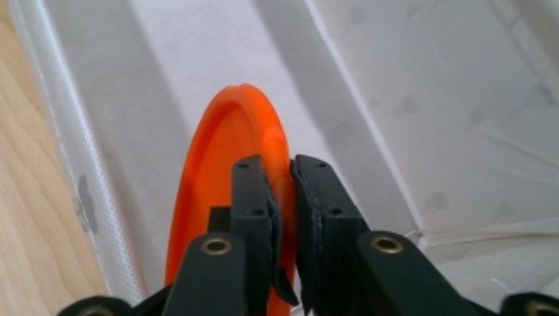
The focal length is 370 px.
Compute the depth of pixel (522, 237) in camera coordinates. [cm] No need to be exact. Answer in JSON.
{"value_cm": 29}
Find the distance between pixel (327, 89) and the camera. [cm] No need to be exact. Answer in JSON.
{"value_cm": 38}
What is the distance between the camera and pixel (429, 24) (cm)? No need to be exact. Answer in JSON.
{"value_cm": 31}
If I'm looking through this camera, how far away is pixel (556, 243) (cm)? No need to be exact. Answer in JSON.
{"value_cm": 27}
